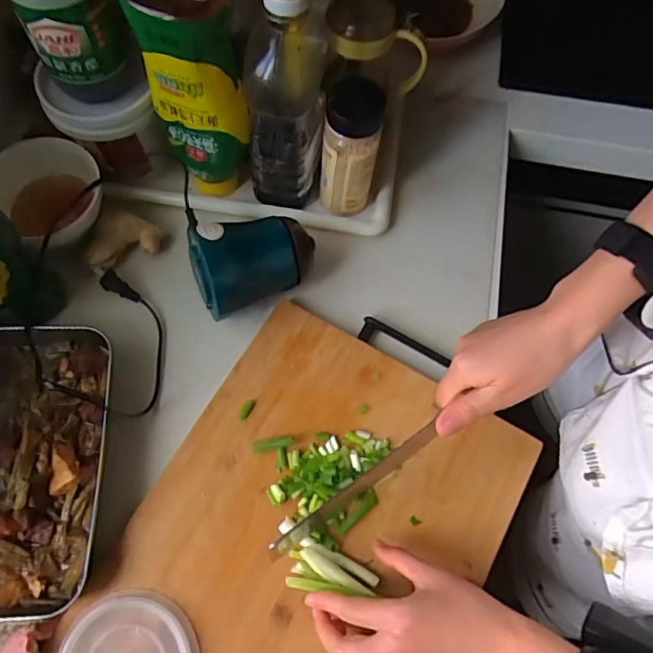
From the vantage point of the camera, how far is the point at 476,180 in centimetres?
68.2

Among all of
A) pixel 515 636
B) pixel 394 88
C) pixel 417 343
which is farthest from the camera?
pixel 394 88

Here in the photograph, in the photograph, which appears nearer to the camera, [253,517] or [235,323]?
[253,517]

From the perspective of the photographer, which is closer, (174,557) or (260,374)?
(174,557)

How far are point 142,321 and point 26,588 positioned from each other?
266 mm

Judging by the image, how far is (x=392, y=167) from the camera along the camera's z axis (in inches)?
25.86

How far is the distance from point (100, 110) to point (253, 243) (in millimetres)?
208

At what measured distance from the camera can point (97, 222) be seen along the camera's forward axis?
56.4cm

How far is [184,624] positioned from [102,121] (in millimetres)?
477

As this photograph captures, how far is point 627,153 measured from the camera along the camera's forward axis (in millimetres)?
723

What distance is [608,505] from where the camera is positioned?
17.09 inches

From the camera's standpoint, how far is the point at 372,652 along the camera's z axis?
0.384m

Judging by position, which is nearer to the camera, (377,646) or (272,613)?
(377,646)

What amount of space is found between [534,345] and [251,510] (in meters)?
0.280

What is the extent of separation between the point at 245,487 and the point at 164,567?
0.095m

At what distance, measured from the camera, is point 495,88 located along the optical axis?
2.431 ft

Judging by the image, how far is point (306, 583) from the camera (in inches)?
17.40

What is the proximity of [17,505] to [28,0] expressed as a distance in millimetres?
428

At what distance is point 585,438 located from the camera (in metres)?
0.463

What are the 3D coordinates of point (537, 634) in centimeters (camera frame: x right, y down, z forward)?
(14.3, 21.0, 36.7)

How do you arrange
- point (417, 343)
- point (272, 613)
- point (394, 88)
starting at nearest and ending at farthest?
1. point (272, 613)
2. point (417, 343)
3. point (394, 88)

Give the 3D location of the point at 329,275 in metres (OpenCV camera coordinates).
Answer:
(0.002, -0.058, 0.605)

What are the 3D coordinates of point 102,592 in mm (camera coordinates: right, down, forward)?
(-192, 228, 444)
